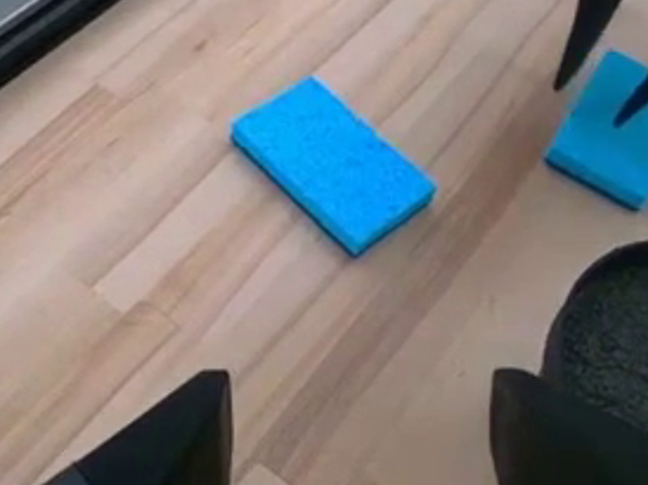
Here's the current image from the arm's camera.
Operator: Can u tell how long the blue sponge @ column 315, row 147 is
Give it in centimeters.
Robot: 10 centimeters
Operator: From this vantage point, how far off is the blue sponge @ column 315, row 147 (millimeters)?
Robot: 426 millimeters
